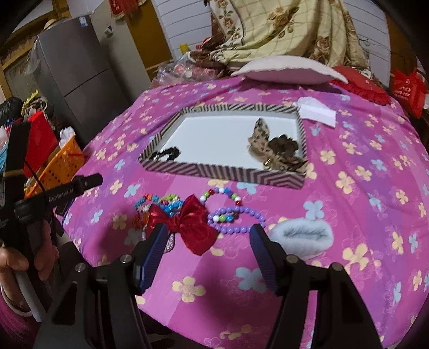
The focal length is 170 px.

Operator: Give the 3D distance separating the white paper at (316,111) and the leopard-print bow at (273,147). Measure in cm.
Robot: 21.3 centimetres
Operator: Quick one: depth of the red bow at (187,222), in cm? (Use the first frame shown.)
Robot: 23.0 centimetres
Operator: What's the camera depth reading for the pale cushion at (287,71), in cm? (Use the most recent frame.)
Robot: 41.5 centimetres
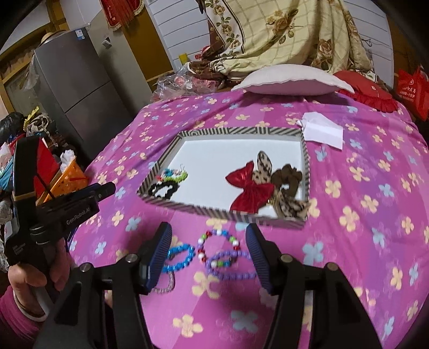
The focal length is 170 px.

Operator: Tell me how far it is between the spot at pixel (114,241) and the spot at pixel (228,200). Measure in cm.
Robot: 27.1 centimetres
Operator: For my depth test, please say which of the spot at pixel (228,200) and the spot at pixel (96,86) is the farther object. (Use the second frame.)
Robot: the spot at pixel (96,86)
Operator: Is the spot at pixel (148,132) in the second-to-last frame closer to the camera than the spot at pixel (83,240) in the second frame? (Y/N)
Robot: N
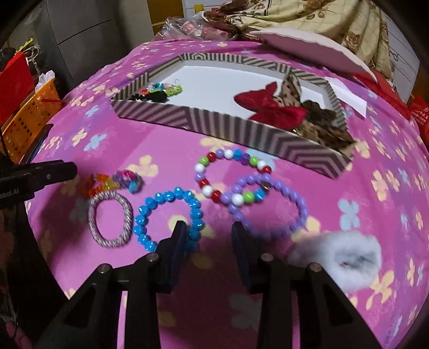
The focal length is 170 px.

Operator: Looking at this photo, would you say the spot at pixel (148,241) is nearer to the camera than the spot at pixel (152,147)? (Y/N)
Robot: Y
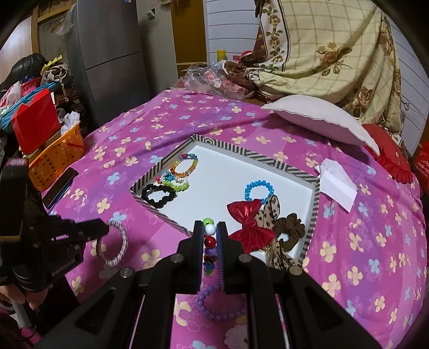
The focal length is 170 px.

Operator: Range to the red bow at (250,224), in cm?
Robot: 25.1 centimetres
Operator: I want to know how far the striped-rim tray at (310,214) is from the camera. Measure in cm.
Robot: 25.9 centimetres
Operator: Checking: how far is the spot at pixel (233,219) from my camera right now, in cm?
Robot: 28.7 centimetres
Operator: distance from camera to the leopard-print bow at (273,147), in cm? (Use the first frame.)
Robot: 27.5 centimetres
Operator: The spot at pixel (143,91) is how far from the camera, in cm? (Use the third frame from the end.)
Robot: 144.0 centimetres
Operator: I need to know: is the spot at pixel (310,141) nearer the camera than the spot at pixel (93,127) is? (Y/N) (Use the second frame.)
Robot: Y
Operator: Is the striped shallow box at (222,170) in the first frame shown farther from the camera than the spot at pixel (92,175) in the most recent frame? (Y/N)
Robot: N
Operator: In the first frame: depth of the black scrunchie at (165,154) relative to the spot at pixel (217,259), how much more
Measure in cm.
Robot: 17.2 centimetres
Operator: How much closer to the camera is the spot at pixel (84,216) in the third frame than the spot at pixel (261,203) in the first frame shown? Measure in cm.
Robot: 9.7 centimetres
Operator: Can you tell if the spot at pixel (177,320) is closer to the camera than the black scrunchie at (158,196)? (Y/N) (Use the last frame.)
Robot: Y
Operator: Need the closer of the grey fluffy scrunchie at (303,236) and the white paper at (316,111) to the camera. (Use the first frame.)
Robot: the grey fluffy scrunchie
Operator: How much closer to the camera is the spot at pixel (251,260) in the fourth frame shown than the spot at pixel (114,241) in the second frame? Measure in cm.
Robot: 24.1 centimetres
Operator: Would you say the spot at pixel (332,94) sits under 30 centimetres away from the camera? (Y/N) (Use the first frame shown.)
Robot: N
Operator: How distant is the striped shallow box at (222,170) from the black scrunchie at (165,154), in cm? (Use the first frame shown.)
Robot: 17.4 centimetres
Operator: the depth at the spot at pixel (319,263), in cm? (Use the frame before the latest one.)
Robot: 6.8 centimetres
